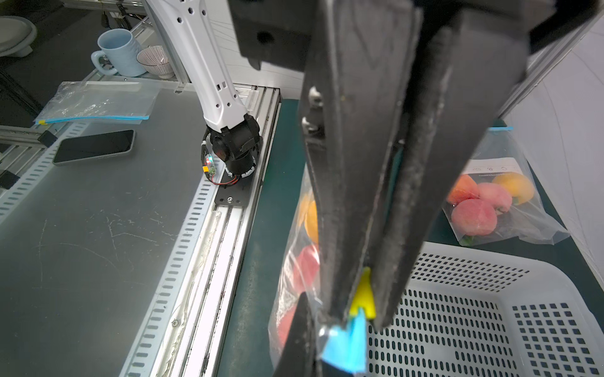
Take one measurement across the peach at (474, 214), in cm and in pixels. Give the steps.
True size ≈ 7.1 cm
Edge pixels: (474, 199), (474, 235)
Apparent size = 235 - 199 = 36 px
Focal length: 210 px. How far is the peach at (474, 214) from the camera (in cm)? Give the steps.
Depth = focal length · true size / apparent size = 210 · 7.1 / 36 = 41.4 cm
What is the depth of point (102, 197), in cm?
45.9
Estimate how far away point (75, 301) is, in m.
0.356
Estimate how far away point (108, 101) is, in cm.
61.3
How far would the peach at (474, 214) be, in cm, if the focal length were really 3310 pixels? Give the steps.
Depth = focal length · true size / apparent size = 3310 · 7.1 / 36 = 652.8 cm
